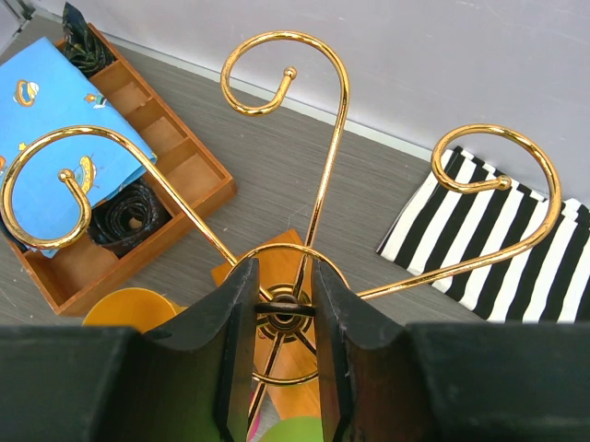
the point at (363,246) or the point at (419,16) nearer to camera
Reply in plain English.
For the point at (363,246) versus the point at (419,16), closer to the camera is the point at (419,16).
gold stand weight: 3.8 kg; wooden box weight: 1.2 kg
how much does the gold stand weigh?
3.8 kg
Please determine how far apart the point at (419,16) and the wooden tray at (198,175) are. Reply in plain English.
The straight-line distance between the point at (419,16) and the wooden tray at (198,175) is 329 millimetres.
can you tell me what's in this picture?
a gripper is over a gold metal stand with curled arms, with a wooden box holding a blue item and black bundles on the left and a striped cloth on the right, all on a grey wood-look surface.
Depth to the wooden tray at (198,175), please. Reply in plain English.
Relative to the camera, the wooden tray at (198,175) sits at a depth of 507 millimetres.
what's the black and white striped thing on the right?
it looks like a folded striped cloth.
